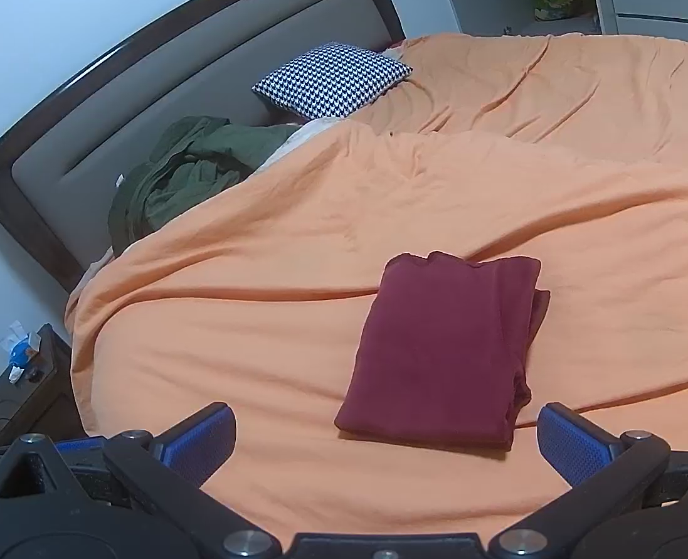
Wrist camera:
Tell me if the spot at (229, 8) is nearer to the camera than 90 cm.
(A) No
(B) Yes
A
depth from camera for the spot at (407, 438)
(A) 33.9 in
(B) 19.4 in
B
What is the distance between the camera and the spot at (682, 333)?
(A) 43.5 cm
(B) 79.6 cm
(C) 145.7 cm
A
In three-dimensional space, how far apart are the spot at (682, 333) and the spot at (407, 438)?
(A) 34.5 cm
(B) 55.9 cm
A
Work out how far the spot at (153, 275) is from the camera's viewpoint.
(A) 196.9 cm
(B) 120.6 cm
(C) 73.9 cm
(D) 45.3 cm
C
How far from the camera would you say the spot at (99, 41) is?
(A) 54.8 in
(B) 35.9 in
A
